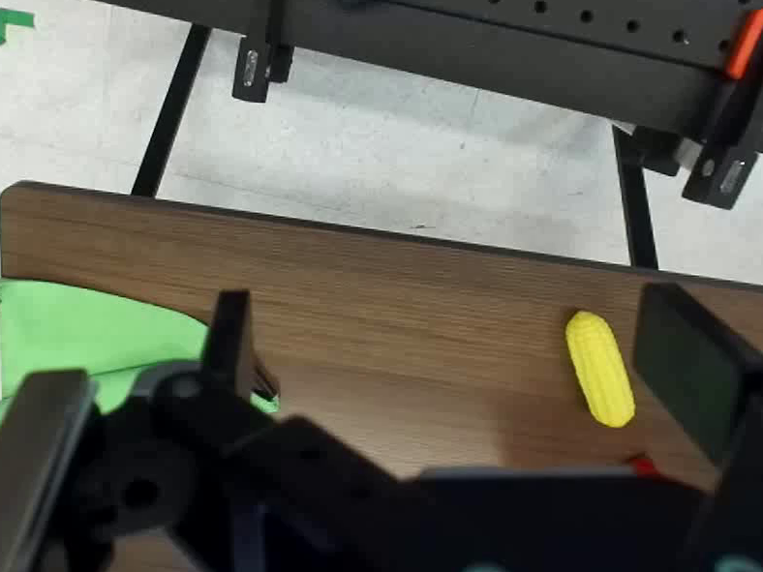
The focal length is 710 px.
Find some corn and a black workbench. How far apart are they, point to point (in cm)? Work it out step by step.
Corn: pixel (599, 368), depth: about 50.0 cm
Black workbench: pixel (540, 79), depth: about 44.5 cm
Gap across the image: about 20.0 cm
Depth gap = 50.0 - 44.5 = 5.5 cm
Straight-line distance = sqrt(gap across the image^2 + depth gap^2) = sqrt(20.0^2 + 5.5^2) = 20.7 cm
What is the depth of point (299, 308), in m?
0.535
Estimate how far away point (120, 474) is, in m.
0.110
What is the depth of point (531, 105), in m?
1.231
